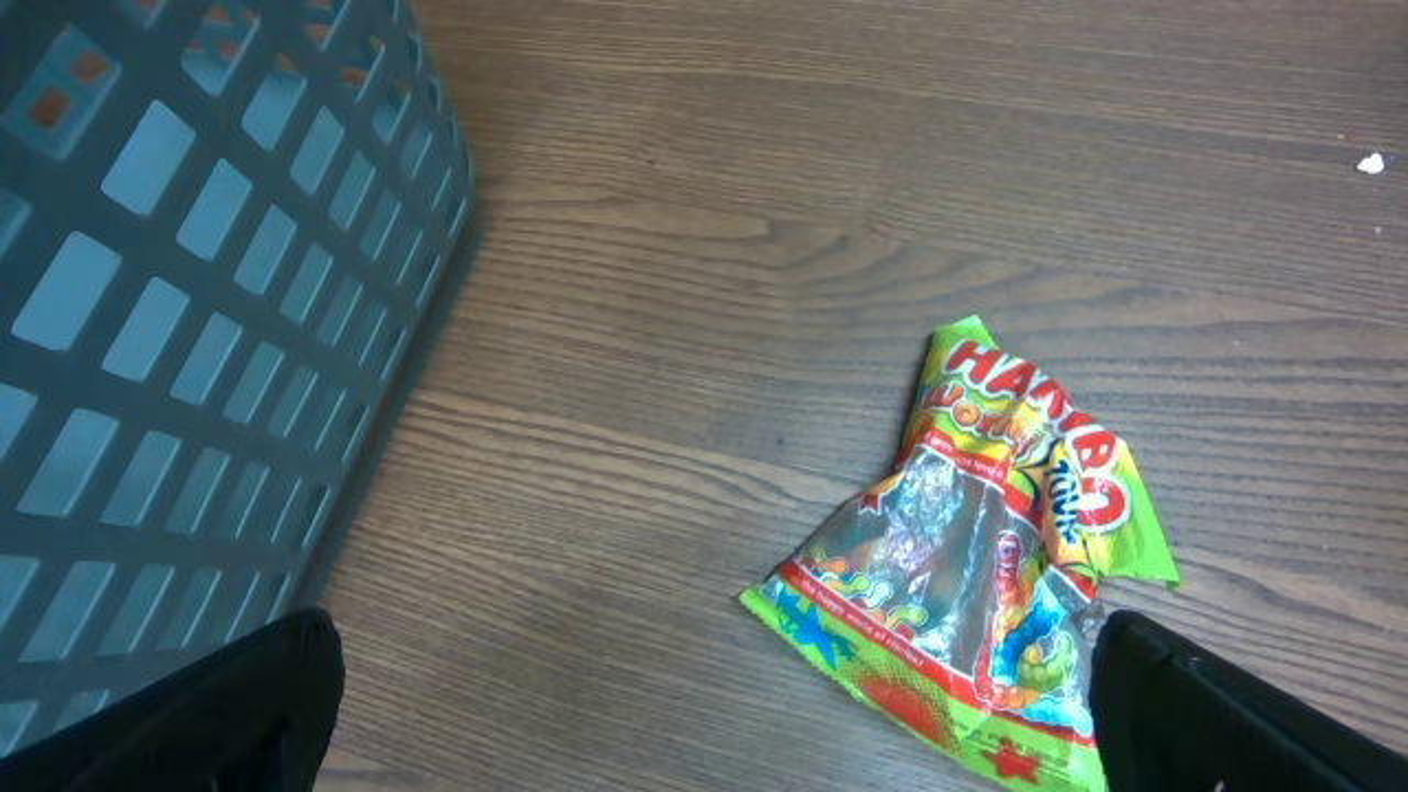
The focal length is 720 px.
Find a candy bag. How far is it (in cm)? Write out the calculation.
Location: (931, 597)
Opposite edges: (900, 721), (1112, 434)
Span in pixels = sqrt((1112 - 900)^2 + (721 - 434)^2) = 357 px
True span ≈ 13.4 cm
Depth = focal length * true span / span in pixels = 720 * 13.4 / 357 = 27.0 cm
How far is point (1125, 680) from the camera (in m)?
0.071
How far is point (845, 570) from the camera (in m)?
0.276
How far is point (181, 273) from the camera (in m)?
0.187
